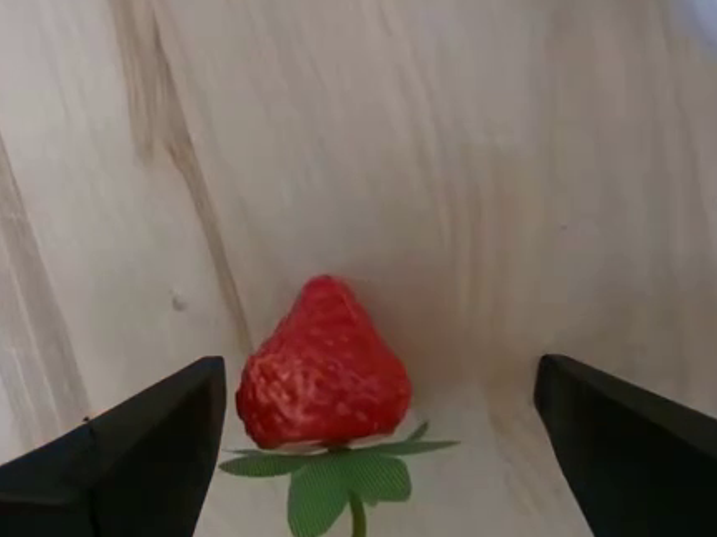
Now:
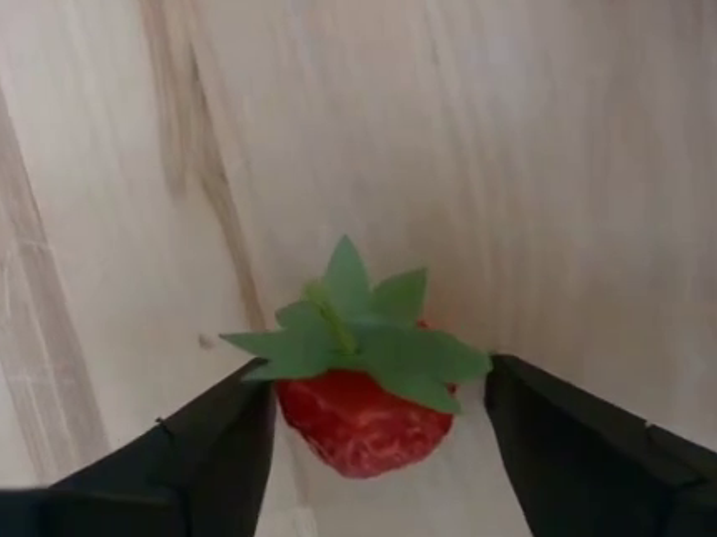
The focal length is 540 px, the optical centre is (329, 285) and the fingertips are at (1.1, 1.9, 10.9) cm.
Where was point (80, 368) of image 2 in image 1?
[62, 335]
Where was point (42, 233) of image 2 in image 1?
[21, 205]
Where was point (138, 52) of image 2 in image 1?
[105, 28]
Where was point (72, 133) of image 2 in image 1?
[46, 109]
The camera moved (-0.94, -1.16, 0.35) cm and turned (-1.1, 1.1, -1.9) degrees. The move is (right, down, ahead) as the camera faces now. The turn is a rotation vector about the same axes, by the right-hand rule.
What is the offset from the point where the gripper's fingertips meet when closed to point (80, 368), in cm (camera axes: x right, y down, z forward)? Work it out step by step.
Same point in image 1: (62, 335)
Lens distortion: small
With the camera's turn undone = (62, 335) rotated by (1.1, -1.1, 1.9) degrees = (48, 316)
Disparity in y = 316 - 368 = -52 px
Pixels from centre = 316 - 285 = 31 px
Depth = (focal length * move down - pixels from centre * move ahead) / disparity = (540 * (-1.16) - 31 * 0.35) / (-52) = (-626.4 - 10.85) / (-52) = -637.25 / (-52) = 12.3 cm
Right of the camera = (x - centre x) * depth / focal length = (80 - 329) * 12.3 / 540 = -5.7 cm
Down from the camera = (y - centre y) * depth / focal length = (368 - 285) * 12.3 / 540 = 1.9 cm
From the fingertips = (right, down, depth) - fingertips = (-5.7, 1.9, 12.3) - (1.1, 1.9, 10.9) = (-6.8, 0.0, 1.4) cm
Would closing now pinch that exact spot? no
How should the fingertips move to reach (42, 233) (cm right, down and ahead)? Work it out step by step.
Same point in image 1: (21, 205)
Lens distortion: small
With the camera's turn undone = (21, 205) rotated by (1.1, -1.1, 1.9) degrees = (9, 183)
Disparity in y = 183 - 233 = -50 px
Pixels from centre = 183 - 285 = -102 px
Depth = (focal length * move down - pixels from centre * move ahead) / disparity = (540 * (-1.16) - (-102) * 0.35) / (-50) = (-626.4 - (-35.7)) / (-50) = -590.7 / (-50) = 11.8 cm
Right of the camera = (x - centre x) * depth / focal length = (42 - 329) * 11.8 / 540 = -6.3 cm
Down from the camera = (y - centre y) * depth / focal length = (233 - 285) * 11.8 / 540 = -1.1 cm
From the fingertips = (right, down, depth) - fingertips = (-6.3, -1.1, 11.8) - (1.1, 1.9, 10.9) = (-7.4, -3.0, 0.9) cm
Would closing now pinch that exact spot? no
